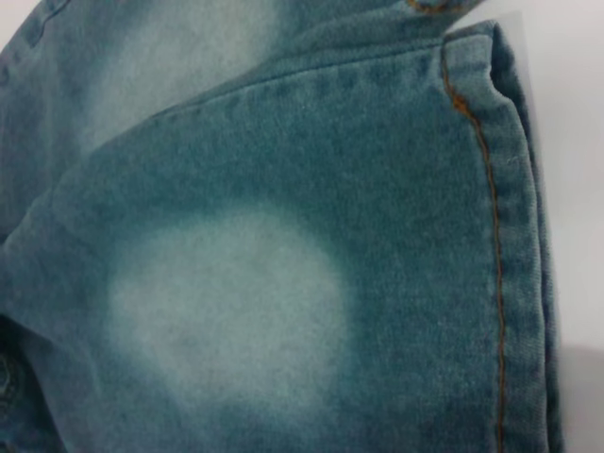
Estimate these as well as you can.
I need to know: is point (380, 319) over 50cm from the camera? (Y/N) N
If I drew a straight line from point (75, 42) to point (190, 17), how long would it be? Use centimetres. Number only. 11
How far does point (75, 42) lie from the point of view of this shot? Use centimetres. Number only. 36
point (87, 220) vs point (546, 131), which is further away point (87, 220)
